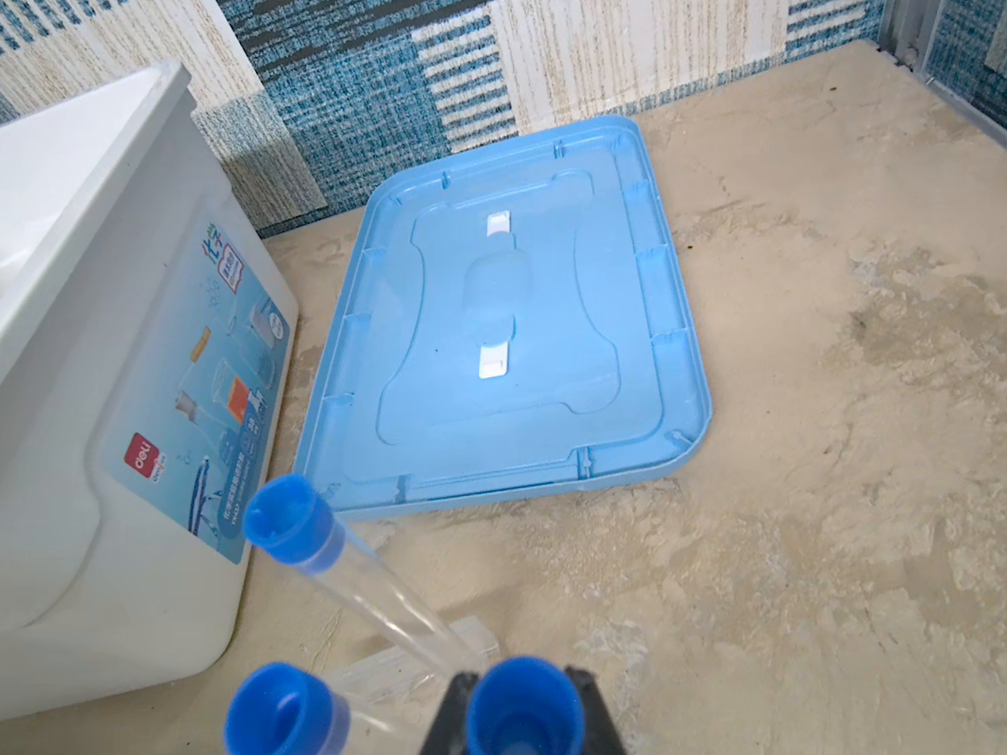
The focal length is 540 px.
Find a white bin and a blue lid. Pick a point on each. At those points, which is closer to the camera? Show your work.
White bin: pixel (30, 321), depth ≈ 19.1 cm
Blue lid: pixel (511, 370), depth ≈ 34.1 cm
Comparison: 19.1 < 34.1
Answer: white bin
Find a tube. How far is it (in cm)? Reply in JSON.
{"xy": [526, 704], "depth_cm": 7.6}
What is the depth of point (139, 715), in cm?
27.9
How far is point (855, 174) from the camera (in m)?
0.370
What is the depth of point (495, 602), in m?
0.264
